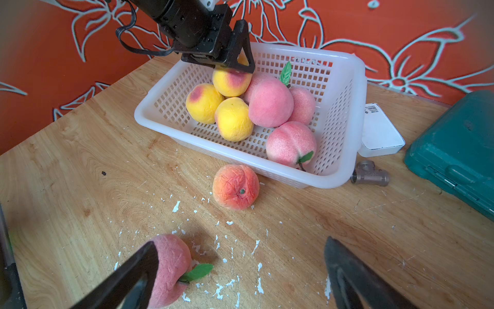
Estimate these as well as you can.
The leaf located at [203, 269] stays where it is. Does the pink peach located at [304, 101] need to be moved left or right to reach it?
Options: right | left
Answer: left
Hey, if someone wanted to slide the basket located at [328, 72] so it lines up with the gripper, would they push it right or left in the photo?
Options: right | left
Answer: left
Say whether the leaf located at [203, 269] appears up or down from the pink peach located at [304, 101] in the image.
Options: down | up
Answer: down
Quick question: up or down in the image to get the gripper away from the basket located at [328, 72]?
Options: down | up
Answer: down
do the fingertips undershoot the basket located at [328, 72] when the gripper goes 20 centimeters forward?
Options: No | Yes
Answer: Yes
